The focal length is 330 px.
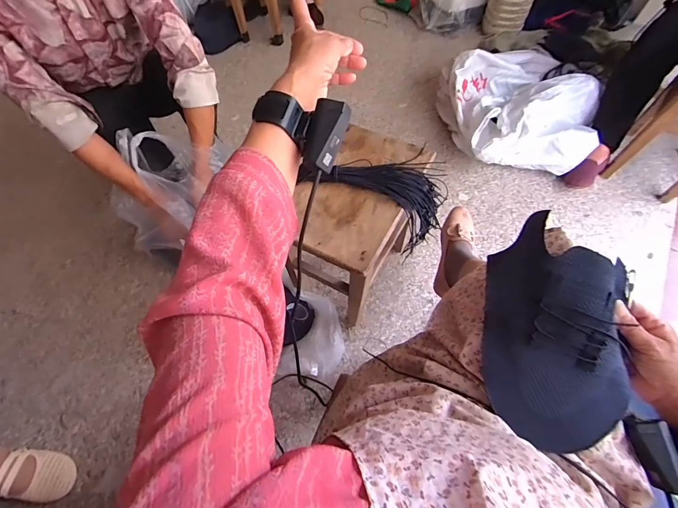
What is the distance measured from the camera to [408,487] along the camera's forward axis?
9.34 inches

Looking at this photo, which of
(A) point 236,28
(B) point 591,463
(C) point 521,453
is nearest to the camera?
(C) point 521,453

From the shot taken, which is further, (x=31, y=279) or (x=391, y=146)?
(x=31, y=279)

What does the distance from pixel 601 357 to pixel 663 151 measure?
4.865 ft

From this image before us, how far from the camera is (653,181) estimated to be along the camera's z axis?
1246mm

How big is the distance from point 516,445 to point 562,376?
0.366ft

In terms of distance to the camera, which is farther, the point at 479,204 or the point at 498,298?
the point at 479,204

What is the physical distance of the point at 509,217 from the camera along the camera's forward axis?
45.45 inches

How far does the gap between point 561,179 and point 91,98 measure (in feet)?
5.038

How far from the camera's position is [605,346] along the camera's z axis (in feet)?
1.186

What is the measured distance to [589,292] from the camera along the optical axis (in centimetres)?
37.5

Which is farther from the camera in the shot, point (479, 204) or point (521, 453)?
point (479, 204)

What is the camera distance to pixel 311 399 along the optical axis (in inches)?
33.68

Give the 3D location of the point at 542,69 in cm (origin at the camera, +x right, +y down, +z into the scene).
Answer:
(84.6, -77.1, 135.3)

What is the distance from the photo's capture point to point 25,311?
970mm

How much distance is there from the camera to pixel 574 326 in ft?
1.205

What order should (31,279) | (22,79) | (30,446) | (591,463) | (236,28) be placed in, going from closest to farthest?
1. (591,463)
2. (22,79)
3. (30,446)
4. (31,279)
5. (236,28)

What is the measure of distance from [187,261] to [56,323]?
1.019 m

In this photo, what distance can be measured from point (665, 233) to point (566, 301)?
3.803ft

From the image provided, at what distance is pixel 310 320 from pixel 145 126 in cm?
78.4

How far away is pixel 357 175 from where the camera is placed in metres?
0.660

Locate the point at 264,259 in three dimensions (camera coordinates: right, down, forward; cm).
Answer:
(-6.3, 0.5, 27.3)

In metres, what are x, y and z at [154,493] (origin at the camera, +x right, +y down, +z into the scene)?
(-0.086, 0.112, 0.152)
